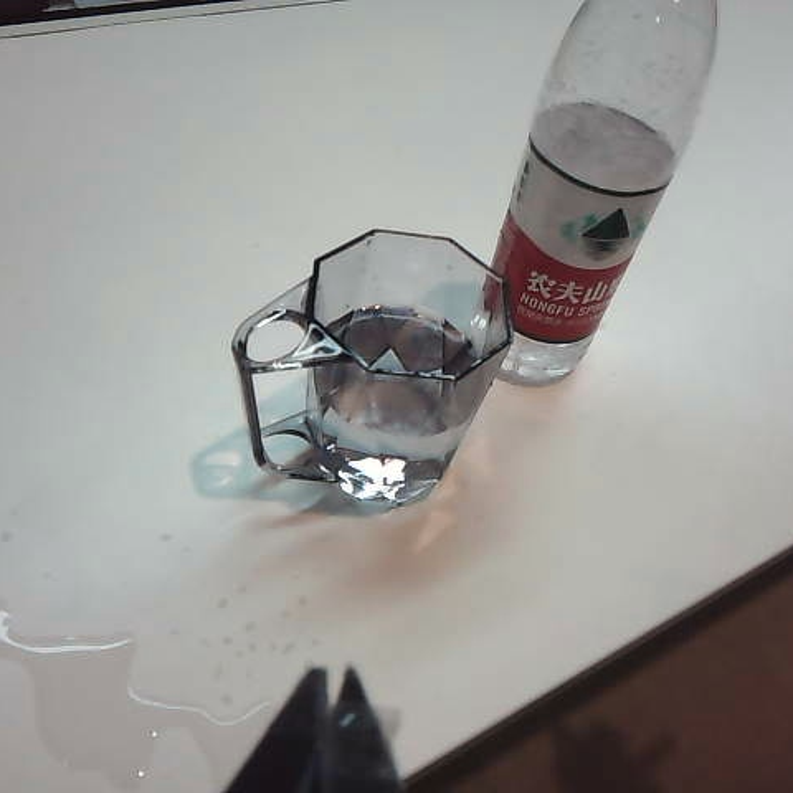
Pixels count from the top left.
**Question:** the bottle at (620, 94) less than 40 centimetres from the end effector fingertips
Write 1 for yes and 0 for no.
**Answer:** 1

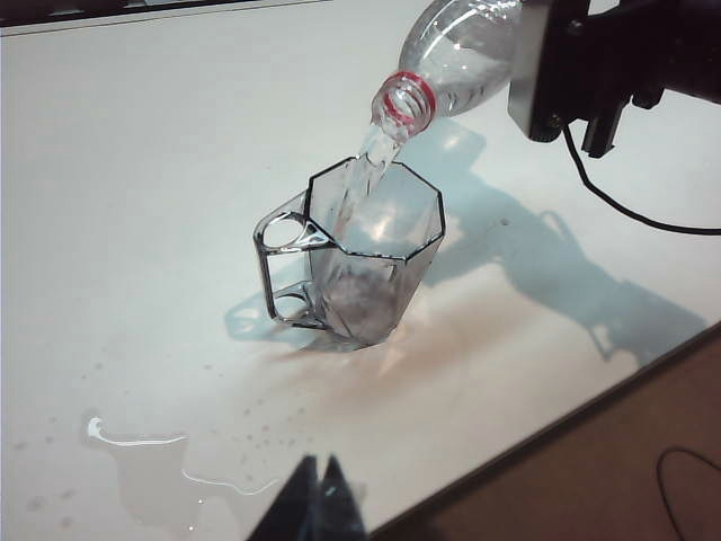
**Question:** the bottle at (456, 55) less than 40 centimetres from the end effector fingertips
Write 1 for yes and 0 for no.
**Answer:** 1

